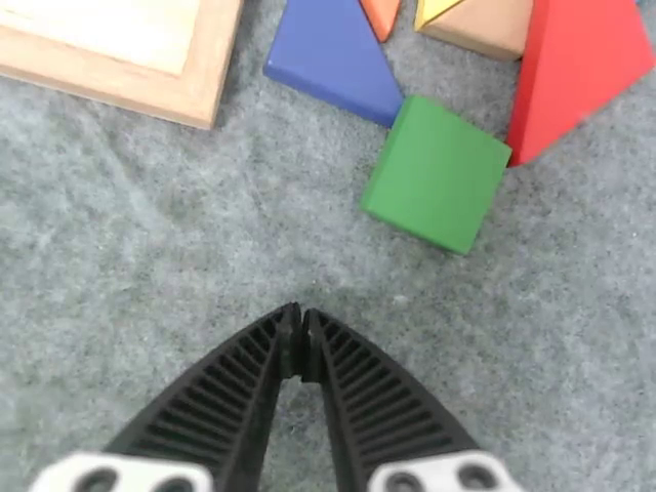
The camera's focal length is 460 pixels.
Operator: To help a person at the camera spot the red triangle @ 588,48, should I tell them it's left or right of the yellow triangle @ 422,19?
A: left
B: right
Robot: B
Operator: If the green square were knocked directly away from the red triangle @ 588,48, would it slide toward the left or right edge of the picture?
A: right
B: left
Robot: B
Operator: In the camera view, does sliding the green square toward the blue triangle @ 326,55 mean moving it left or right?
A: left
B: right
Robot: A
